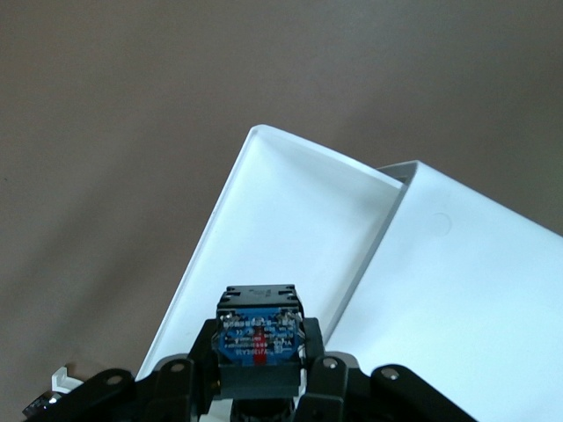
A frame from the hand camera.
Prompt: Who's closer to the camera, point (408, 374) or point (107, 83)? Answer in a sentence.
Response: Point (408, 374) sits closer.

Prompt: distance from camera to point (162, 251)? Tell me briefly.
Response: About 51.8 cm.

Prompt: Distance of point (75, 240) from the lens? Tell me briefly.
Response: Estimated at 52.0 cm.

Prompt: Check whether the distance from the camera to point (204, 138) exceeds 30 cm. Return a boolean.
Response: true

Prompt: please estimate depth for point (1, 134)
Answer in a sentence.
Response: The depth is 50.5 cm.

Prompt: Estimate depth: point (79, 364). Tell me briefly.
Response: Looks like 53.9 cm.

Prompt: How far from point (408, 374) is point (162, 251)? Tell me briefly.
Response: Somewhere around 46.8 cm.

